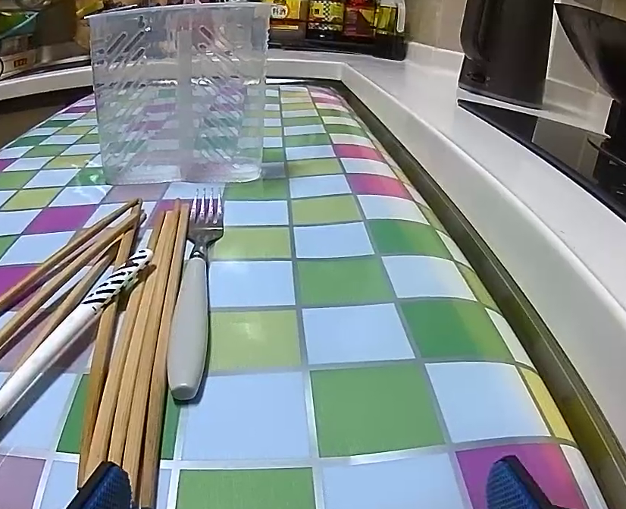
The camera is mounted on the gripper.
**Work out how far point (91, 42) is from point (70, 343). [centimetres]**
Approximately 26.2cm.

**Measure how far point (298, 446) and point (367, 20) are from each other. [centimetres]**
Approximately 134.3cm.

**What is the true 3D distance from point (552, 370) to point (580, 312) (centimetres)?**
Approximately 3.4cm.

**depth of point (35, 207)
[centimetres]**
Approximately 34.3cm.

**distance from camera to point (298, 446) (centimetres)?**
Approximately 16.0cm.

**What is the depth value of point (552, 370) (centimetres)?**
Approximately 19.9cm.

